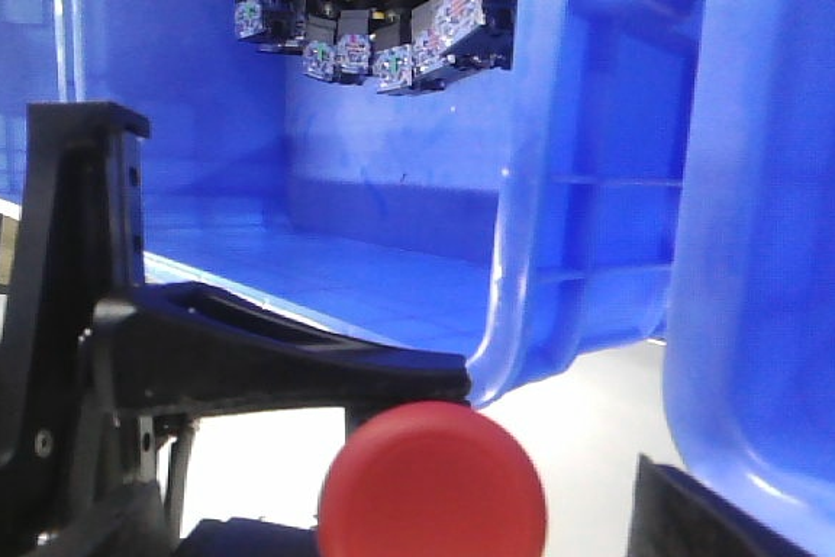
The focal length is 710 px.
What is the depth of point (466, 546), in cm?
11.7
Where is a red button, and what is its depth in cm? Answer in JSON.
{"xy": [432, 511], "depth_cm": 11.7}
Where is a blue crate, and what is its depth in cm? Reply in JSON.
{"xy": [444, 253], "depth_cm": 44.7}
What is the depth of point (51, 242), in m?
0.145
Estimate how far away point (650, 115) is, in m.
0.213
